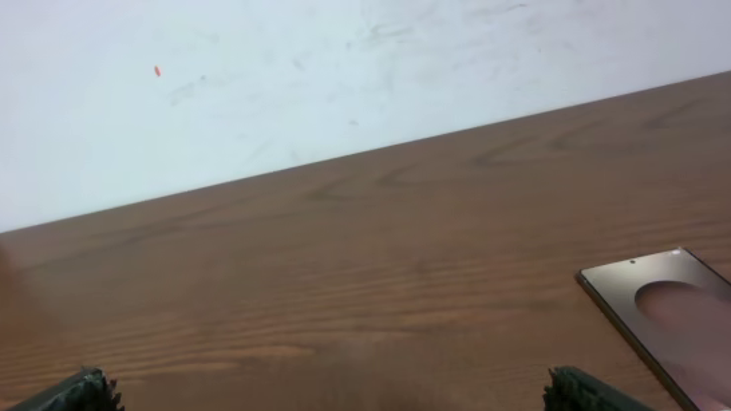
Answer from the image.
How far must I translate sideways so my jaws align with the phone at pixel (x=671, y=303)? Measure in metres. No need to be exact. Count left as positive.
-0.23
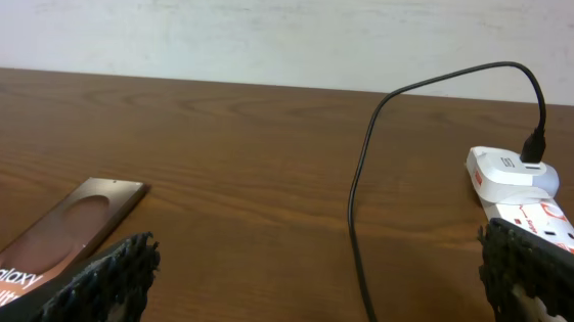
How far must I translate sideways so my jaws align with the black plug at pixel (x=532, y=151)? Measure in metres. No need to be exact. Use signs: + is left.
-0.21
